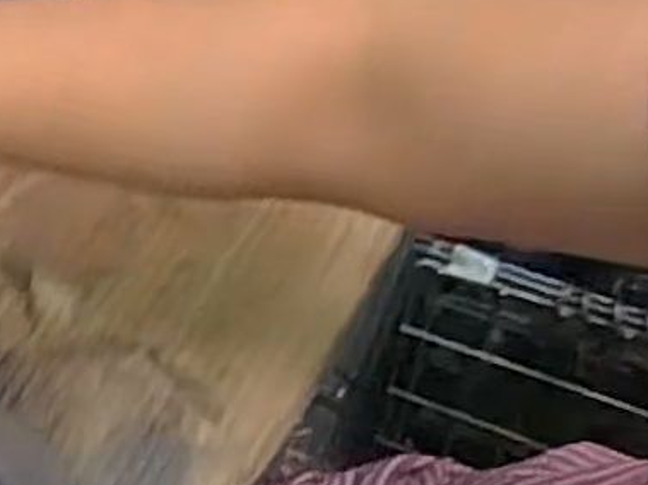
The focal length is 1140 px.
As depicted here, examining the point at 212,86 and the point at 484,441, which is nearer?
the point at 212,86

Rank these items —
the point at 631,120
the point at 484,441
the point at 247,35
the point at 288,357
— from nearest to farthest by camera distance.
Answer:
the point at 631,120 → the point at 247,35 → the point at 288,357 → the point at 484,441

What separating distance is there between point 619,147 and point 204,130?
13.8 cm

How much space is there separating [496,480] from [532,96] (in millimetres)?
340

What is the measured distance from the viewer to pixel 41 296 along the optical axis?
52.7 centimetres

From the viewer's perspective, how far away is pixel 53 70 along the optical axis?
38.4 cm

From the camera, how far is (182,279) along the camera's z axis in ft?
1.710

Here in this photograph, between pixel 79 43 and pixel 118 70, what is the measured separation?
0.053 ft

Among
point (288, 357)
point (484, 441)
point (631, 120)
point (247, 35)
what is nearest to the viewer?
point (631, 120)

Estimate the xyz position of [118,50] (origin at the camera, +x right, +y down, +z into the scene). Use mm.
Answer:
(-69, -65, 386)

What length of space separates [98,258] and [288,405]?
11.9cm

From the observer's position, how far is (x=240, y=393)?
493 millimetres

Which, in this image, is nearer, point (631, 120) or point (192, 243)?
point (631, 120)

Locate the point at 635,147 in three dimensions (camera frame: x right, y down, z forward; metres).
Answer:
(0.093, -0.028, 0.341)

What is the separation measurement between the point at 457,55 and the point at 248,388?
0.641 ft

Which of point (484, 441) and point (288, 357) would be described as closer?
point (288, 357)

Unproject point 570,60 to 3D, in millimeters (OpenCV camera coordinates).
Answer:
(74, -55, 346)

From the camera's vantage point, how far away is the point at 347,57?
36.9 centimetres

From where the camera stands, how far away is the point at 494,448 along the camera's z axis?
109.3 centimetres

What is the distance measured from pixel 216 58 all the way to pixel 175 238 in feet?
0.545

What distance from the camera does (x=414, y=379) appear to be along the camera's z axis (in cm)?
101.4

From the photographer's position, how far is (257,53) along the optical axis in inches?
14.83

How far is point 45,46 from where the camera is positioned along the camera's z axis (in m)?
0.384
